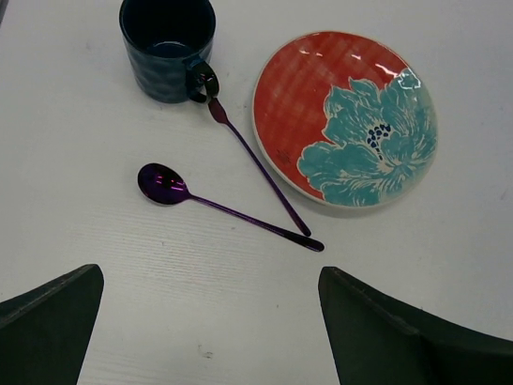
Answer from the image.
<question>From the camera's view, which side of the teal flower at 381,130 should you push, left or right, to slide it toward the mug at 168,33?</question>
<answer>right</answer>
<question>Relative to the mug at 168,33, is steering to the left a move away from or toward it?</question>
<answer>toward</answer>
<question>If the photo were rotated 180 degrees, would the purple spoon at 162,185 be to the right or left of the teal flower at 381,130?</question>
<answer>right</answer>
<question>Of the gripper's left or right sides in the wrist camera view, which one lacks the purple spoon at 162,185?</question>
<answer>right</answer>
